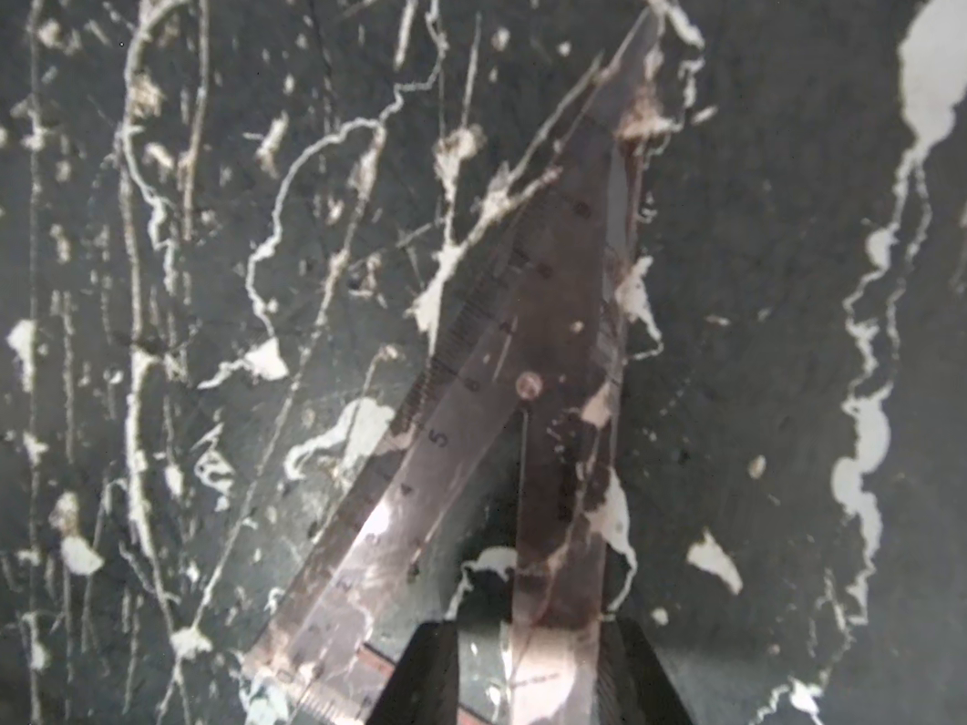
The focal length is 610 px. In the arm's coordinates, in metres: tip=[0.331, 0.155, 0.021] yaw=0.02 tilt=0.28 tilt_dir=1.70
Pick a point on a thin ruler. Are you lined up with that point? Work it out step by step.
Thin ruler: at (567, 470)
Going straight down, the gripper lands at: (562, 611)
Error right in the picture ≈ 0.000 m
Error up in the picture ≈ 0.024 m
Picture right, in the arm's axes = (cos(yaw), sin(yaw)) = (cos(0.02), sin(0.02)) = (1.000, 0.020)
Picture up, in the arm's axes = (-sin(yaw), cos(yaw)) = (-0.020, 1.000)
Move = error right * picture right + error up * picture up = 0.000 * (1.000, 0.020) + 0.024 * (-0.020, 1.000) = (0.000, 0.024) m
Target = tip + move = (0.331, 0.155) + (0.000, 0.024) = (0.331, 0.179) m
Length of the move = sqrt(0.000^2 + 0.024^2) = 0.024 m
Lined up (within 0.02 m)? 0.024 >= 0.02, so no
